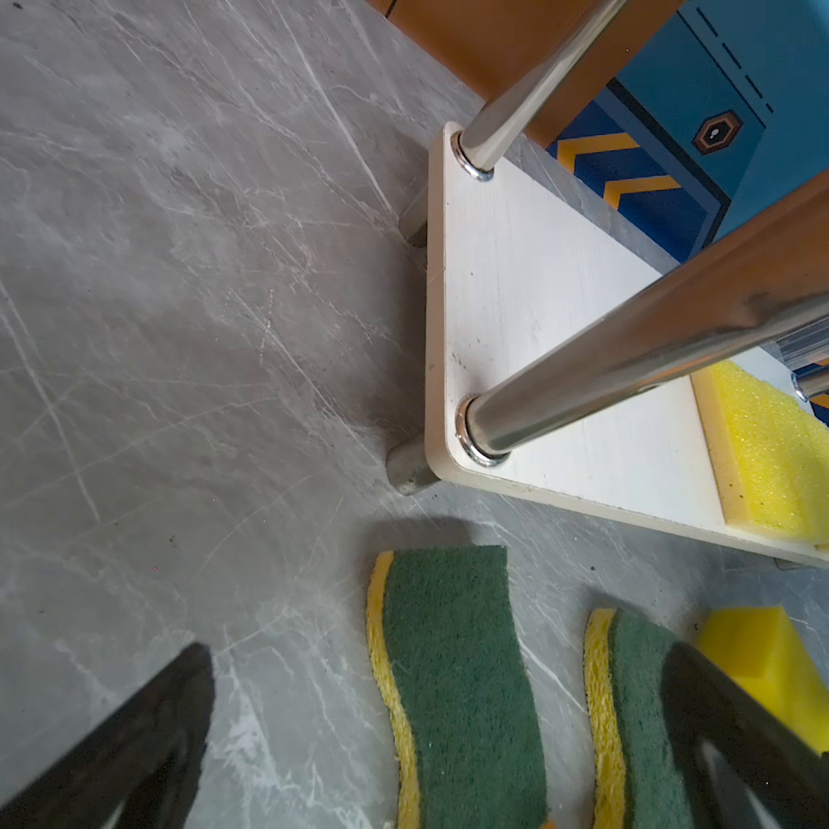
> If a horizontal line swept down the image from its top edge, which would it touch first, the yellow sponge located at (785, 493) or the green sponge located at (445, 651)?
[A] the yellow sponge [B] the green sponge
[A]
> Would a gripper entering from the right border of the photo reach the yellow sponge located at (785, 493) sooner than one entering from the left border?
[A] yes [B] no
[A]
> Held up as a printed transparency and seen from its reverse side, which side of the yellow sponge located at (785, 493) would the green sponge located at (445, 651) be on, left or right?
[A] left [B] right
[B]
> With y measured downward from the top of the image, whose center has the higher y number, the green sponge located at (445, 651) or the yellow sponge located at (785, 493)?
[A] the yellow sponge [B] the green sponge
[B]
